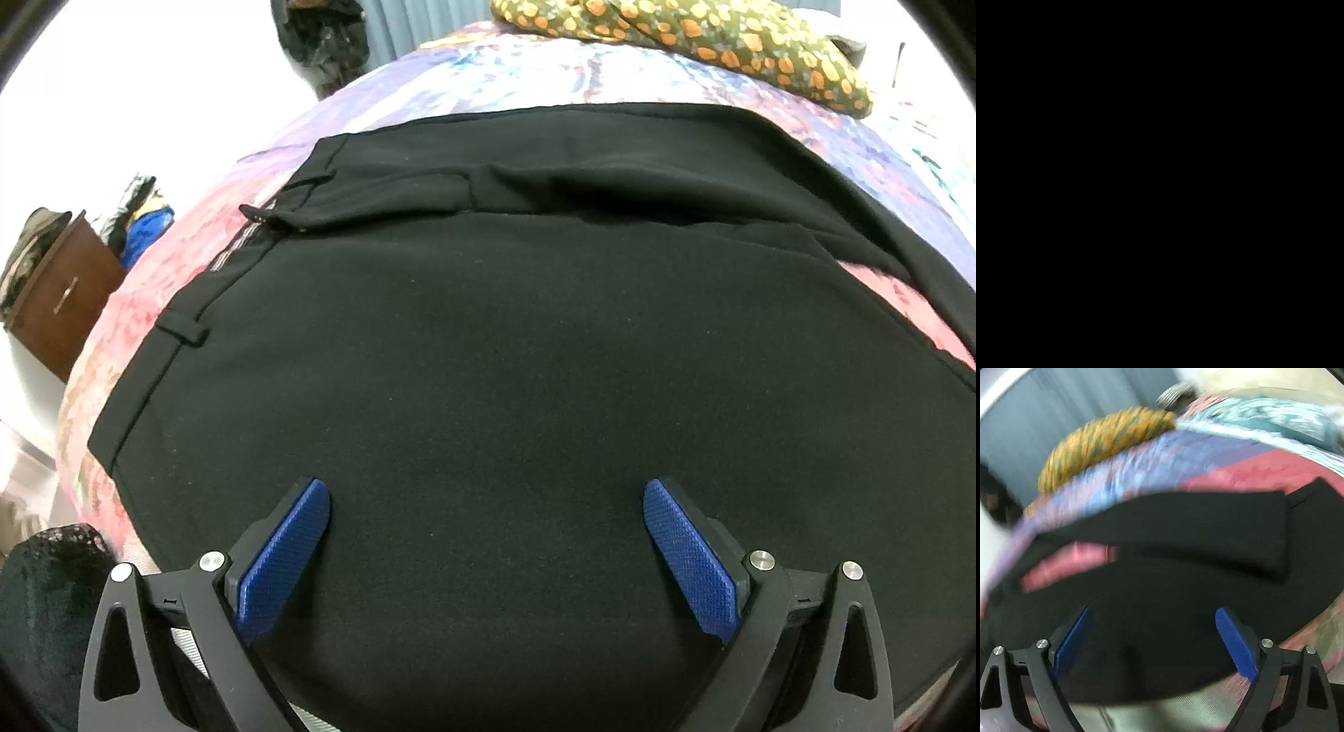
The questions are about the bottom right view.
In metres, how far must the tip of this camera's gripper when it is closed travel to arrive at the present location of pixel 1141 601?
0.03

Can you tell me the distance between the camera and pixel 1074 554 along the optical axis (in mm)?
267

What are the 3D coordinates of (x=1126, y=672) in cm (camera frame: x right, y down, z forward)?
(-2.7, 9.4, 10.7)

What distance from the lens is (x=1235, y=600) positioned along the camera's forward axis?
124mm

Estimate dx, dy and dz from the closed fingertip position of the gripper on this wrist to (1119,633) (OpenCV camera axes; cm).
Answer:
(-3.1, 2.7, 0.5)

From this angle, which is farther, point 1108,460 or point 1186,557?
point 1108,460

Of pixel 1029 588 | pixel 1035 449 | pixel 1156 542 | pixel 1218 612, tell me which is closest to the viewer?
pixel 1218 612

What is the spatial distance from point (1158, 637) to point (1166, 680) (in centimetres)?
3.6

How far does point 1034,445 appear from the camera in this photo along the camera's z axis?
1.55 metres

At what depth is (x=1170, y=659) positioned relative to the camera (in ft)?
0.35

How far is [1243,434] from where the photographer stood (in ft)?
1.42

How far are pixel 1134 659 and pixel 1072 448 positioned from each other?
3.468 ft

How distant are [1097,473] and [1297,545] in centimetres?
79.0

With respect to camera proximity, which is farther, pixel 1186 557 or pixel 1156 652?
pixel 1186 557

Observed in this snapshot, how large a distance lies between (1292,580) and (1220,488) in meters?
0.18

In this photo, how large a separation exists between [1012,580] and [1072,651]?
361mm

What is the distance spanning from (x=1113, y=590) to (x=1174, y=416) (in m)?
1.00

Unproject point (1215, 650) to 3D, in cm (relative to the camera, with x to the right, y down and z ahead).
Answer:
(3.9, 7.2, 10.5)

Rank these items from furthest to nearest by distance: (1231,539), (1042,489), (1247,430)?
(1042,489) > (1247,430) > (1231,539)

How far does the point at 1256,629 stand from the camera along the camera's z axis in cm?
10.3

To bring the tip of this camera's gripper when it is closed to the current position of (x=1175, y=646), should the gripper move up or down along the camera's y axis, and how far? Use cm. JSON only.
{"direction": "down", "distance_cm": 2.8}

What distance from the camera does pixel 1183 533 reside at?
0.18 metres

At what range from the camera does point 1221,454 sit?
1.177 ft

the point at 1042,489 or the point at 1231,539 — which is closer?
the point at 1231,539

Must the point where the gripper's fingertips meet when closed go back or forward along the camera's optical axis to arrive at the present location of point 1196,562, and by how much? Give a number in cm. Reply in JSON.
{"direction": "forward", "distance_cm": 3.1}

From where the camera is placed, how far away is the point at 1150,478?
0.40m

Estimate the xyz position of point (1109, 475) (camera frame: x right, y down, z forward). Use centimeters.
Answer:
(-19.6, -28.4, 58.6)
